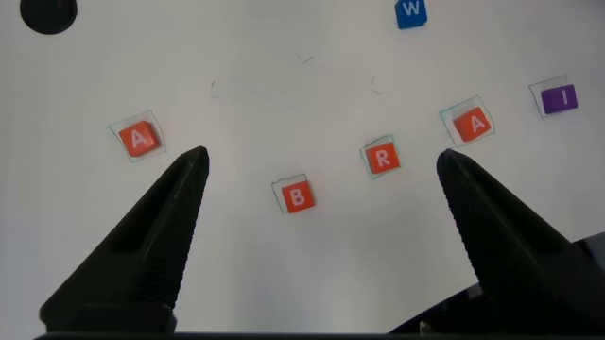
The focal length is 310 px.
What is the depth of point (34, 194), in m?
0.327
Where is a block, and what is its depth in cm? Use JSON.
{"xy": [137, 136], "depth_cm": 32.1}
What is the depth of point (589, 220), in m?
0.374
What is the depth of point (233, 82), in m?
0.344
